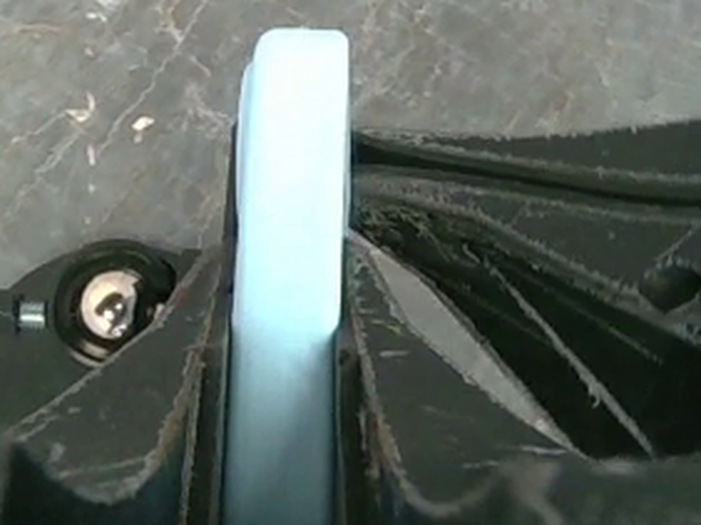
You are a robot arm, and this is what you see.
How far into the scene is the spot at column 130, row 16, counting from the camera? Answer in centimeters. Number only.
38.4
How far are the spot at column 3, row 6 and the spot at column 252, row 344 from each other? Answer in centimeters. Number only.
32.4
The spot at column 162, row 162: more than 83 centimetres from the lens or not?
No
